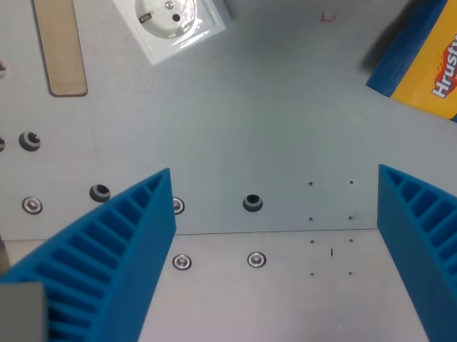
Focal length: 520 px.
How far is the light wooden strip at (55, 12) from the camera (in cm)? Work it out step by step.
Physical span ≈ 3.6 cm
Edge pixels: (34, 16), (74, 9)
Apparent span = √((74 − 34)² + (16 − 9)²) = 41 px
Distance = focal length × physical span / apparent span = 520 × 3.6 / 41 = 45.7 cm
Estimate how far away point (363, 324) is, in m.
0.624
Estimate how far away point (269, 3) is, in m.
0.458
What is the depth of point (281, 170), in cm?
53.3
